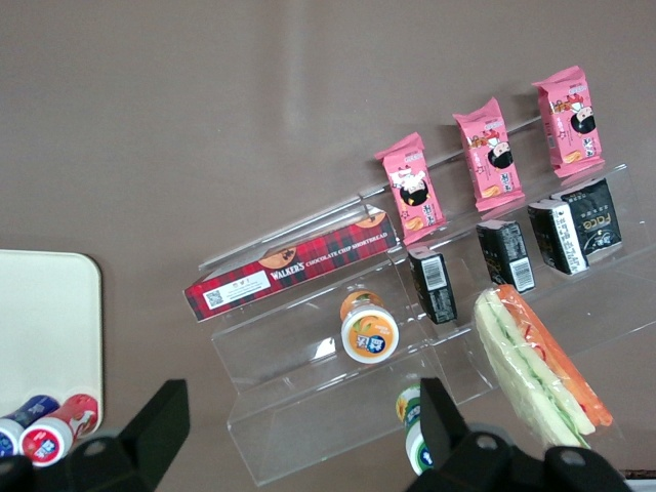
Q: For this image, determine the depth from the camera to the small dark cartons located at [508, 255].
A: 40.1 cm from the camera.
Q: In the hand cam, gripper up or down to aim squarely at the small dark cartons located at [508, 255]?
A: Needs to go up.
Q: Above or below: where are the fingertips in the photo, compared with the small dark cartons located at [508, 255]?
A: In the photo, the fingertips are below the small dark cartons located at [508, 255].
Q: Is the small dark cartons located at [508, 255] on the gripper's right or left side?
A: Easy: right.
